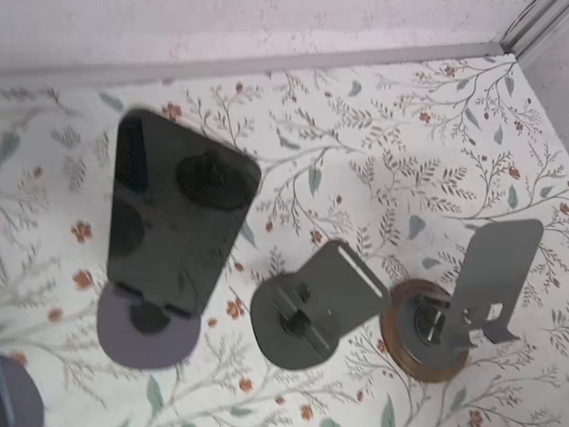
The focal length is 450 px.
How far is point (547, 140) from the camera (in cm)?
55.1
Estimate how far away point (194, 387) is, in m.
0.348
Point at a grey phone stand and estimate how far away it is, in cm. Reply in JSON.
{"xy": [312, 304], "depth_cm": 34.2}
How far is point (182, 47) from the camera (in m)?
0.459
